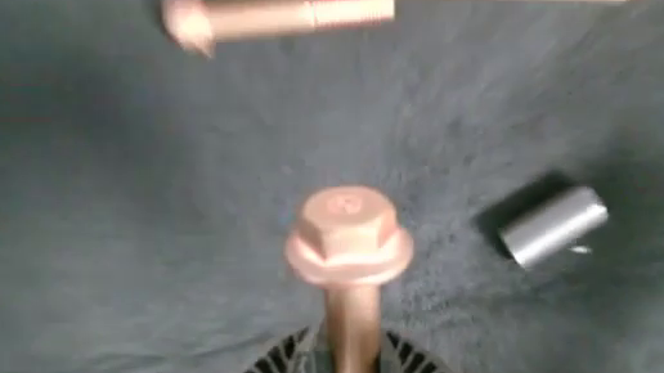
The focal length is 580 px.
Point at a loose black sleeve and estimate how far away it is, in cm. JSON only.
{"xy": [550, 223], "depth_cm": 19.9}
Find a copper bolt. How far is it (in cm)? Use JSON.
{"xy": [348, 247], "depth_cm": 10.4}
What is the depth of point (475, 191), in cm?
20.4
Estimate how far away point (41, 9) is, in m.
0.184
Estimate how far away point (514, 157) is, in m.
0.200
